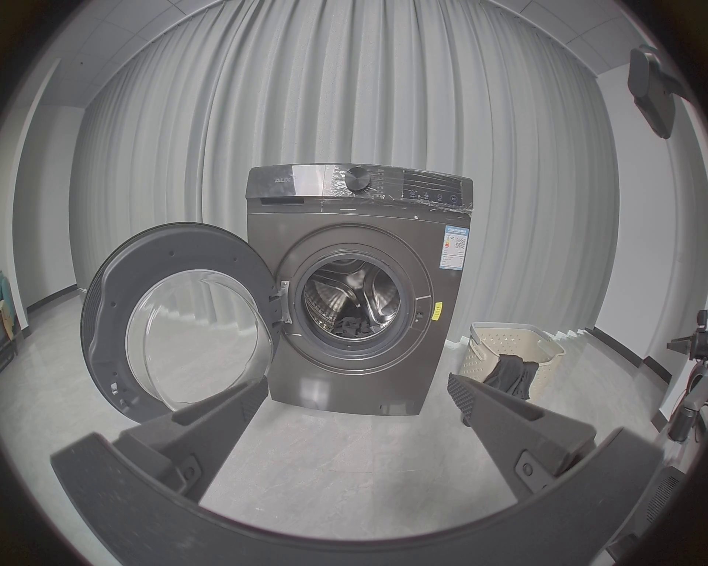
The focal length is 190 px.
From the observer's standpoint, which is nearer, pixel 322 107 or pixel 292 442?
pixel 292 442

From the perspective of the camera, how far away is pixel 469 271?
1.02 meters

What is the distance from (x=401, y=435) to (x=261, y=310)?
650 mm

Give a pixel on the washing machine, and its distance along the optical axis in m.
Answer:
(346, 383), 0.608 m

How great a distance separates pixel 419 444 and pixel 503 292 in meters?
1.03

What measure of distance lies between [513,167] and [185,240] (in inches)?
57.14

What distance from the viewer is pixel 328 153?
2.775 ft

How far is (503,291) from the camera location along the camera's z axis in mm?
1040

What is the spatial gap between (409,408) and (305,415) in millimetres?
404

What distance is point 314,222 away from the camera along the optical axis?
455 mm

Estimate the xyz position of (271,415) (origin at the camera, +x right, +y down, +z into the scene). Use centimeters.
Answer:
(-31.8, 51.9, 62.3)

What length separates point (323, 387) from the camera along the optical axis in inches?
24.50

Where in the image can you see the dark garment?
(354, 326)

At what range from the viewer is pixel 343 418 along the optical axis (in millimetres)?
650

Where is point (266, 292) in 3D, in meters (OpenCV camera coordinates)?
(-0.216, 0.025, 0.449)

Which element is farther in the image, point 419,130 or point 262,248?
point 419,130

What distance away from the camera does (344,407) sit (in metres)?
0.65

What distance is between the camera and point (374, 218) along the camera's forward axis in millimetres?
442
